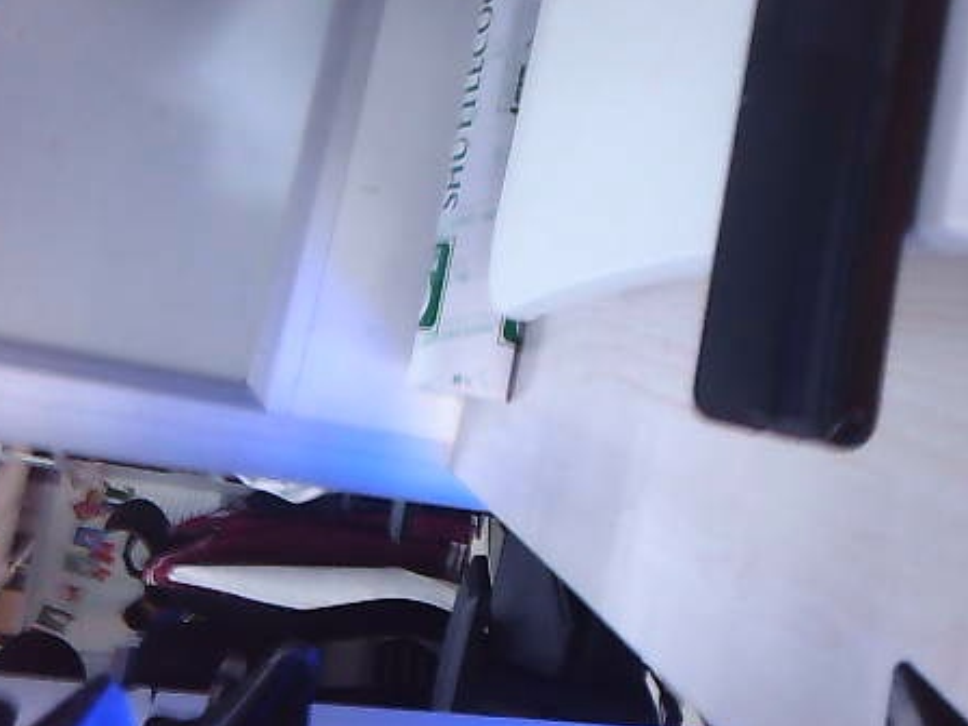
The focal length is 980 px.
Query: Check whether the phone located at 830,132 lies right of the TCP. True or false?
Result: True
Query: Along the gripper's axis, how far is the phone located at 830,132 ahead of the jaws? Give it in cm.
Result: 14.8 cm
